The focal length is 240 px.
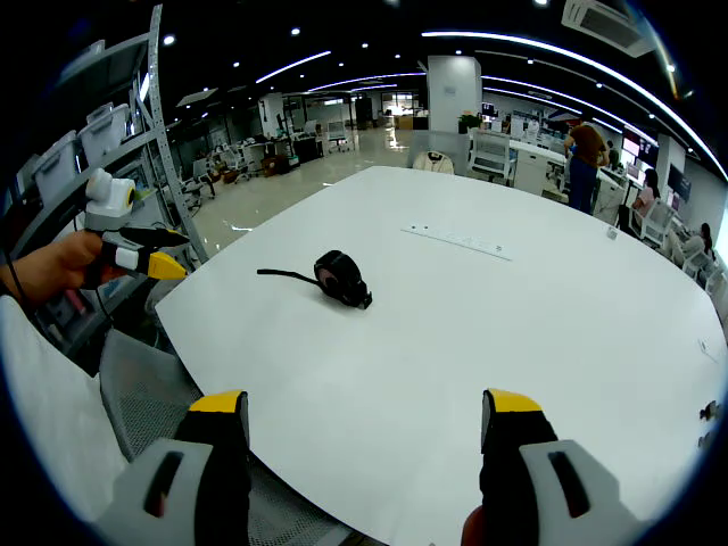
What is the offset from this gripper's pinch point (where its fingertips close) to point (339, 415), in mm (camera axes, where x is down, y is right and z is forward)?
(112, -41, 148)

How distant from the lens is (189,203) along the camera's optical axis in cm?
346.1

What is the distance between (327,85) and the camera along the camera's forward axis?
462.9 cm

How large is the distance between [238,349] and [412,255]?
40.0cm

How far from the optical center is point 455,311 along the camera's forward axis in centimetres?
39.1

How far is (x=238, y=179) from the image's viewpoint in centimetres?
446.0

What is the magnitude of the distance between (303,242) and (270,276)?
14.3 cm

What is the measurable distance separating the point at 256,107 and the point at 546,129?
23.498 ft

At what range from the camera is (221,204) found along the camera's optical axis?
338.6 cm

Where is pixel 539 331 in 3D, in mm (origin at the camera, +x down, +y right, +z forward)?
(88, 296, 333)

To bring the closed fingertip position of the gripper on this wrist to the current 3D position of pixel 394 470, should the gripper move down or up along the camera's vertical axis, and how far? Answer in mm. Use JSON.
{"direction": "down", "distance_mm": 156}

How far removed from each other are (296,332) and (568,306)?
0.53m

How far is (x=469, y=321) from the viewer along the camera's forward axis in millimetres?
371

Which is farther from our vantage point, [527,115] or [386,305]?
[527,115]

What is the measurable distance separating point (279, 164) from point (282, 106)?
6.746ft

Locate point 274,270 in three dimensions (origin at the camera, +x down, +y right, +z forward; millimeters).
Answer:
(-24, -214, 523)

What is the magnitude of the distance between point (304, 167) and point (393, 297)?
4683mm

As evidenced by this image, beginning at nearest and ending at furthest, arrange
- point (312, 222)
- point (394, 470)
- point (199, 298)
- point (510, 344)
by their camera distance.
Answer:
1. point (394, 470)
2. point (510, 344)
3. point (199, 298)
4. point (312, 222)

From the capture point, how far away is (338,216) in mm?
707

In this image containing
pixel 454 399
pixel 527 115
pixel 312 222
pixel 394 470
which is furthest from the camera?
pixel 527 115

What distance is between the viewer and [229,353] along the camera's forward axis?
0.35 metres

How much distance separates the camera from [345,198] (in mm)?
819

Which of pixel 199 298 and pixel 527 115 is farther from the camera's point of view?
pixel 527 115

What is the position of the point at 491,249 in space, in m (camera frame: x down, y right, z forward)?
(-0.074, 0.295, 0.520)

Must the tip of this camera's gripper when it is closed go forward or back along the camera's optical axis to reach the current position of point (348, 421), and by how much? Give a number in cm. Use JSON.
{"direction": "forward", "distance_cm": 14.1}

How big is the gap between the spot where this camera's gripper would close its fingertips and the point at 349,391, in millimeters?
197

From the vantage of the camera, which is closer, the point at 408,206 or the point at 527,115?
the point at 408,206
